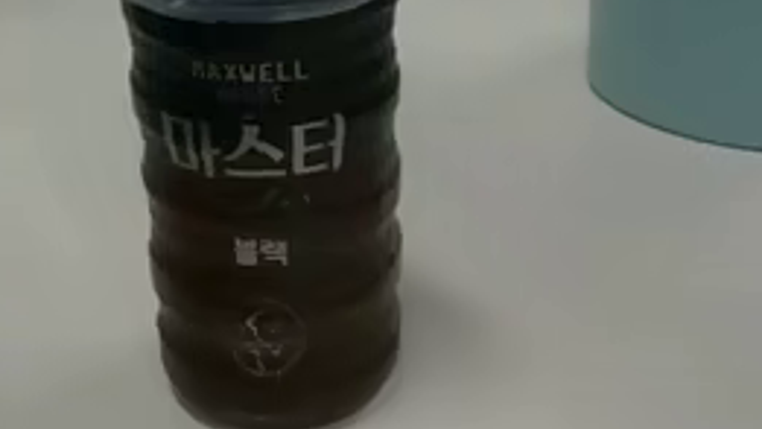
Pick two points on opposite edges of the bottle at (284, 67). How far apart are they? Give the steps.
True span ~ 6.5 cm
Endpoints: (130, 69), (399, 66)
Span in the image = sqrt((399 - 130)**2 + (69 - 66)**2) = 269 px
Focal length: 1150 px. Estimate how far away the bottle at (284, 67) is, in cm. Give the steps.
Distance from the camera = focal length * true span / span in the image = 1150 * 6.5 / 269 = 27.8 cm
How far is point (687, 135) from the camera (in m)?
0.469
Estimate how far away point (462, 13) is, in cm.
60.6
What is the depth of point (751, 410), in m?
0.314
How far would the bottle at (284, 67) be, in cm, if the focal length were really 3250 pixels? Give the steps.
Distance from the camera = focal length * true span / span in the image = 3250 * 6.5 / 269 = 78.5 cm
